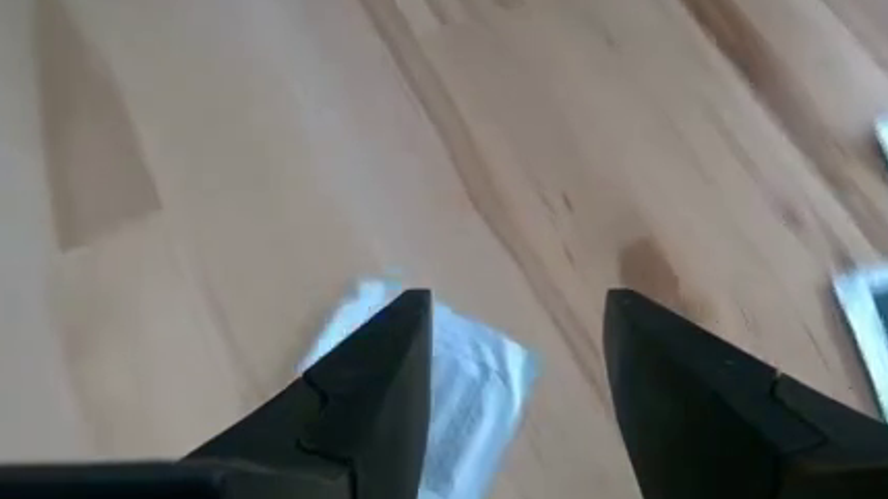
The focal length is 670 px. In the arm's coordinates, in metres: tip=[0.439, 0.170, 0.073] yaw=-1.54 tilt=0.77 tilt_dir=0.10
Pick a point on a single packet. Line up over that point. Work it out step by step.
Single packet: at (454, 390)
Going straight down, the gripper lands at: (523, 381)
Offset right in the image ≈ -0.018 m
Offset up in the image ≈ -0.002 m
Image right, in the arm's axes = (cos(yaw), sin(yaw)) = (cos(-1.54), sin(-1.54)) = (0.031, -1.000)
Image up, in the arm's axes = (-sin(yaw), cos(yaw)) = (1.000, 0.031)
Move = offset right × image right + offset up × image up = -0.018 × (0.031, -1.000) + (-0.002) × (1.000, 0.031) = (-0.003, 0.018) m
New position = tip + move = (0.439, 0.170) + (-0.003, 0.018) = (0.436, 0.188) m
Distance to move = √((-0.003)² + 0.018²) = 0.018 m
Lined up before moving (within 0.02 m)? 0.018 < 0.02, so yes
